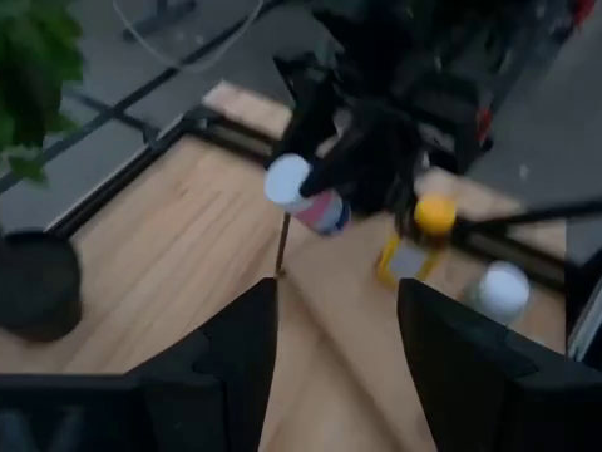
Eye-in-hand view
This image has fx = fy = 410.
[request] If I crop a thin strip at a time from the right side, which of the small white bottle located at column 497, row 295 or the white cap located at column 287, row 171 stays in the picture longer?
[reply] the white cap
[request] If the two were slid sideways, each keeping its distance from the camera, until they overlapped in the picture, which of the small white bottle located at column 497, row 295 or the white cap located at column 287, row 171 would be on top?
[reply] the white cap
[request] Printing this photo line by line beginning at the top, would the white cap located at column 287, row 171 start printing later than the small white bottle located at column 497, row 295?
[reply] no
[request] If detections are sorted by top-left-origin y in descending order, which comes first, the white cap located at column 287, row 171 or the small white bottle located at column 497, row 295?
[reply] the small white bottle
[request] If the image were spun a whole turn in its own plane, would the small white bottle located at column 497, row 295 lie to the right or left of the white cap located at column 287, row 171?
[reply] right
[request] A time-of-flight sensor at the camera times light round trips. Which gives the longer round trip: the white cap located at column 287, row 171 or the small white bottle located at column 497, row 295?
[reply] the small white bottle
